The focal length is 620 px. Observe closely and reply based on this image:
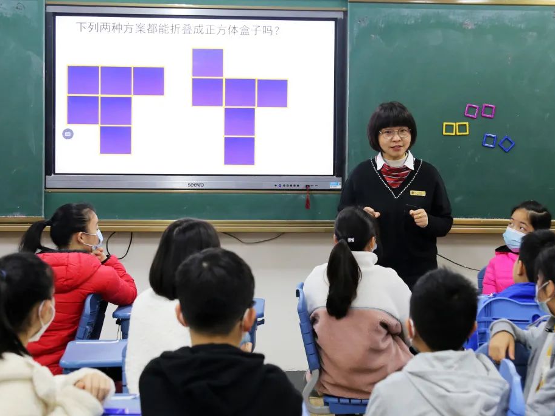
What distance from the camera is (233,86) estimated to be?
348cm

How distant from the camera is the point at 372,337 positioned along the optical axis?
2079 millimetres

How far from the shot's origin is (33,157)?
343cm

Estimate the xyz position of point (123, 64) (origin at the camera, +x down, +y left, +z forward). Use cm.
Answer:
(-79, 85, 344)

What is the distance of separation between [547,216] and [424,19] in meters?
1.32

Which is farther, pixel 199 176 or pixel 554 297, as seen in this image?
pixel 199 176

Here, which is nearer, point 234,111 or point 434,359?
point 434,359

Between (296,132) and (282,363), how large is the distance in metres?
1.37

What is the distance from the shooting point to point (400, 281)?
2149 mm

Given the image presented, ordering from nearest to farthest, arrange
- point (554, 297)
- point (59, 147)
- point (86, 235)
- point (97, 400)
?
point (97, 400) → point (554, 297) → point (86, 235) → point (59, 147)

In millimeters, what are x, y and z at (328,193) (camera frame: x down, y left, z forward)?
(-81, -287, 3511)

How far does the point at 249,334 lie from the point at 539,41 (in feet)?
8.49

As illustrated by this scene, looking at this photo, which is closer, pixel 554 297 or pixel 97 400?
pixel 97 400

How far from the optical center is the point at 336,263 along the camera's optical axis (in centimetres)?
211

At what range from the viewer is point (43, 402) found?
127cm

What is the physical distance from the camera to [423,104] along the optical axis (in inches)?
138

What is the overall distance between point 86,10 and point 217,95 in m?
0.84

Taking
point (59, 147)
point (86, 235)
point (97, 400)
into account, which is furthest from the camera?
point (59, 147)

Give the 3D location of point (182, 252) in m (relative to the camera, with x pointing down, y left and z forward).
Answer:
(0.14, 0.29, 1.89)

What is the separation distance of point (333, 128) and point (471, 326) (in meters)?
2.23

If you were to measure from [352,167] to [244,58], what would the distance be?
854 mm

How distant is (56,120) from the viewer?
3.45 m

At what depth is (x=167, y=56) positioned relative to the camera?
345 cm
